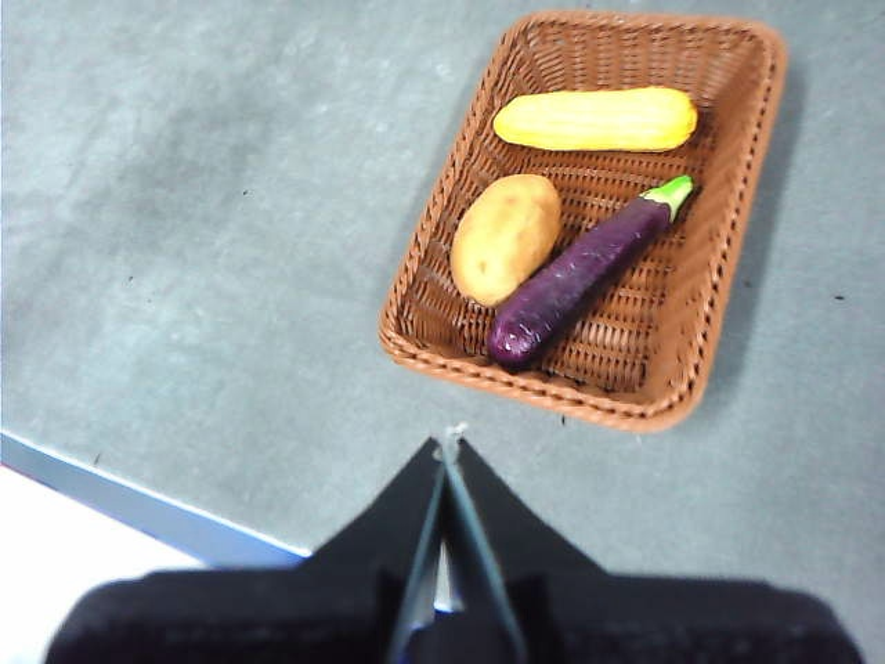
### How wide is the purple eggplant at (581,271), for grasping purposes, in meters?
0.03

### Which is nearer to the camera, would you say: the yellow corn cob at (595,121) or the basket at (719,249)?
basket

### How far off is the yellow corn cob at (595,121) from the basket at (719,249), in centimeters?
13

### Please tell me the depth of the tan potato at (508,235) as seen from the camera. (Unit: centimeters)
38

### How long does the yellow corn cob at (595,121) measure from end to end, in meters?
0.13

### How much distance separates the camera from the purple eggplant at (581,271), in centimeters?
38

